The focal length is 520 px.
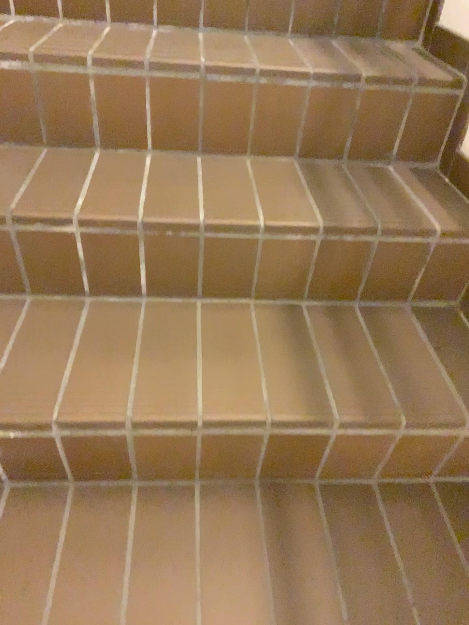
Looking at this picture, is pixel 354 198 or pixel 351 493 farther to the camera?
pixel 354 198

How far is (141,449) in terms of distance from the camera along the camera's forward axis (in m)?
0.80

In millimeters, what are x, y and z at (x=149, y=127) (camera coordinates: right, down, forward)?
(-171, -363, 1052)

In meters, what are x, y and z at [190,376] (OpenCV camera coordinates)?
(-0.07, 0.11, 0.84)

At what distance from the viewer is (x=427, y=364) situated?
0.91 m

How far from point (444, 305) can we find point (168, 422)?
0.61m

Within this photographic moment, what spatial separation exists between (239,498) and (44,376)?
0.38 meters

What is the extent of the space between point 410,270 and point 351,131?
33cm

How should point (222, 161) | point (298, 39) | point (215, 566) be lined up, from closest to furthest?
point (215, 566) < point (222, 161) < point (298, 39)

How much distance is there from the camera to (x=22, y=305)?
3.14 feet

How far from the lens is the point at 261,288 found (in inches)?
39.5

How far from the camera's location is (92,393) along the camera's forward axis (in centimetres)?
80

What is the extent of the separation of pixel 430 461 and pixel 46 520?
2.11ft

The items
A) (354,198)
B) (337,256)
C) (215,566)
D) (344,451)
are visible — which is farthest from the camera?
(354,198)

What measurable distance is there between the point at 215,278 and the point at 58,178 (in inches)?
13.8

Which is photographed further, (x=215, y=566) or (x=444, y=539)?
(x=444, y=539)

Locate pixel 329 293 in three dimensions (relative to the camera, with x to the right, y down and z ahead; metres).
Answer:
(0.19, -0.03, 1.02)

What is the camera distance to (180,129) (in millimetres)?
1062

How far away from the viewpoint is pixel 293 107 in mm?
1044

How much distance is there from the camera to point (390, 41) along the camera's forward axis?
1.23m

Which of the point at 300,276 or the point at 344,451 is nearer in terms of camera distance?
the point at 344,451

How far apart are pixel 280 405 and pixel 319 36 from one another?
0.94 metres

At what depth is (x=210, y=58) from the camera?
3.60ft
